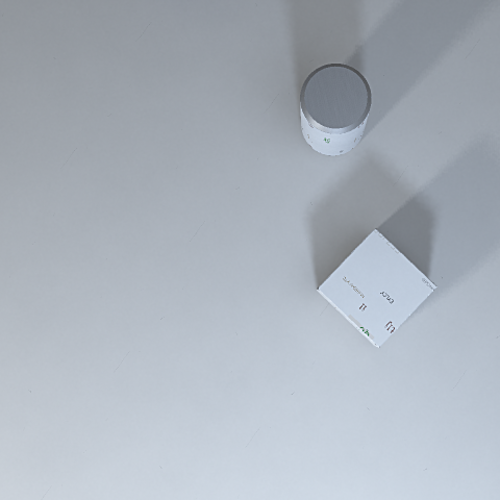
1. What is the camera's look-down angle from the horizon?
84°
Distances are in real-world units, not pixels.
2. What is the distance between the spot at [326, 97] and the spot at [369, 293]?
190 mm
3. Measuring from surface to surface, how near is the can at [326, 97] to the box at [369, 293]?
89 mm
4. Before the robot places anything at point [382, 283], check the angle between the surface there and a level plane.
0°
